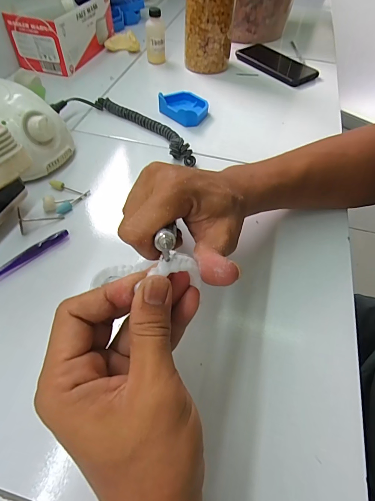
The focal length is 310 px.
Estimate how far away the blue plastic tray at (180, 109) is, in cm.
49.5
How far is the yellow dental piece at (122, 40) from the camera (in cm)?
64.3
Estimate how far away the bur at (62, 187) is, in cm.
37.9
